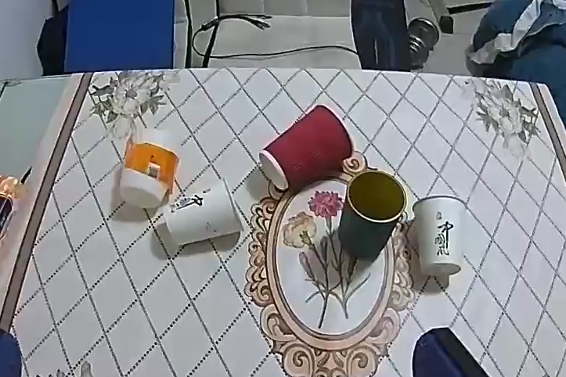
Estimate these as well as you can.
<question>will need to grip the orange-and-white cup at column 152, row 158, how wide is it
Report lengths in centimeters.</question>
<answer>7.0 centimeters wide.</answer>
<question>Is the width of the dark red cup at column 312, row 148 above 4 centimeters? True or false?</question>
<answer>true</answer>
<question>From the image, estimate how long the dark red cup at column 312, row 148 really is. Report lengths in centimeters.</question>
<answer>Roughly 12.2 centimeters.</answer>
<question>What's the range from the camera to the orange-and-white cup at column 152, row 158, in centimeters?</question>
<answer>62.5 centimeters or so.</answer>
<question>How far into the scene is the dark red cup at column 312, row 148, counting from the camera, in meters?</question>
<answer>It's roughly 0.617 meters from the lens.</answer>
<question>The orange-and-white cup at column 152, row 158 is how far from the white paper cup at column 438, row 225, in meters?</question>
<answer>About 0.374 meters, straight-line.</answer>
